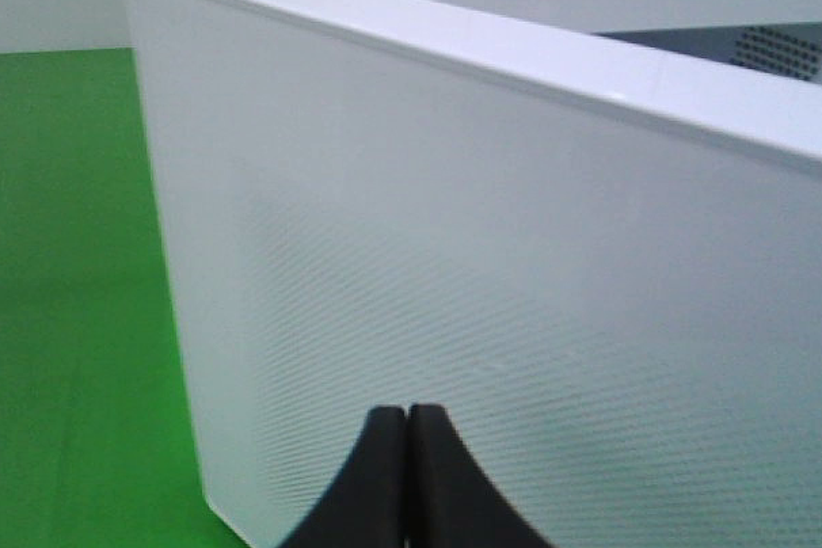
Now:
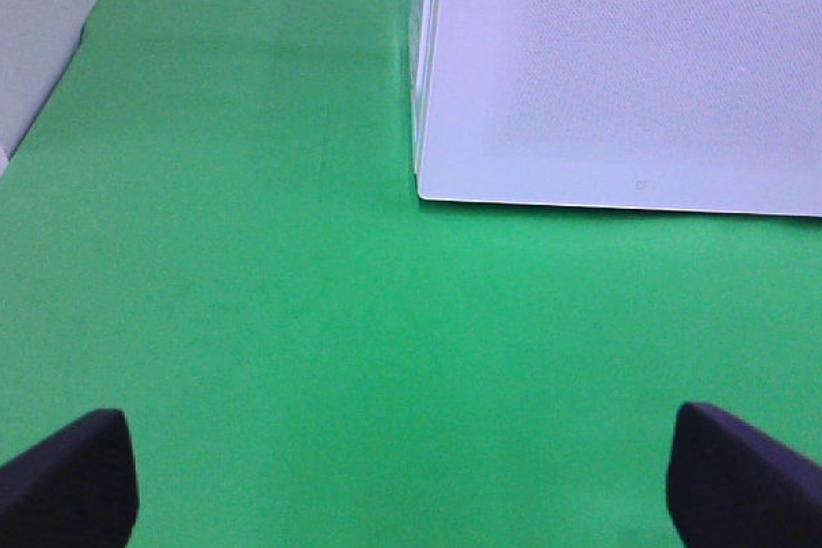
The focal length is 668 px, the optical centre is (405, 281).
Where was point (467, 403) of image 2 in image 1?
out of view
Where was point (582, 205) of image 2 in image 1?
hidden
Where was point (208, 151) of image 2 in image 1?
out of view
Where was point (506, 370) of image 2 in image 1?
out of view
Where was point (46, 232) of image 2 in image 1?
out of view
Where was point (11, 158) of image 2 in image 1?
out of view
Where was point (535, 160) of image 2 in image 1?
hidden
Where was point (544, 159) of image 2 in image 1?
hidden
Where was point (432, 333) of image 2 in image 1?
out of view
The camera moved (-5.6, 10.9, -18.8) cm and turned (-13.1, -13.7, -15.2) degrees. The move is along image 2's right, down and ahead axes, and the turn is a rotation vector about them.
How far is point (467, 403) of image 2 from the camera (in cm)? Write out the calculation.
In image 1: out of view, so can't triangulate
Estimated depth ≈ 41.4 cm
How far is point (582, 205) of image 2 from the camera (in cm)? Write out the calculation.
In image 1: hidden, so can't triangulate
Estimated depth ≈ 51.8 cm
